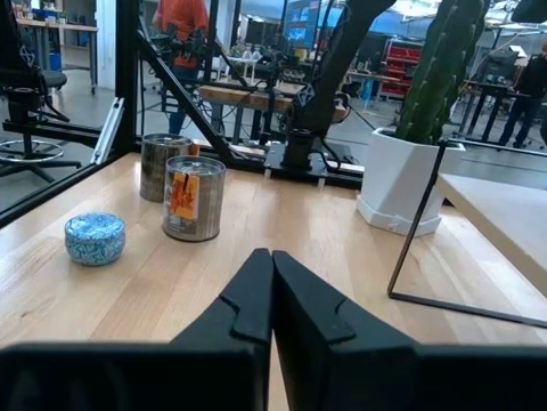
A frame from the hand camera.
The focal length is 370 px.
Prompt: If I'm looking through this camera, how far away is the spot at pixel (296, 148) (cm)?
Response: About 74.3 cm.

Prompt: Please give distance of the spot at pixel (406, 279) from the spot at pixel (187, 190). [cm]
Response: Somewhere around 28.8 cm.

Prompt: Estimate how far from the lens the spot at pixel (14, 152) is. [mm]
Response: It's about 2777 mm away.

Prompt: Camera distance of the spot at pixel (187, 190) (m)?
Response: Close to 0.423 m.

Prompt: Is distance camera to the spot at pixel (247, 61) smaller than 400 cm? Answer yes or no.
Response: yes

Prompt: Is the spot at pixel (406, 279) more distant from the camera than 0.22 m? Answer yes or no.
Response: yes

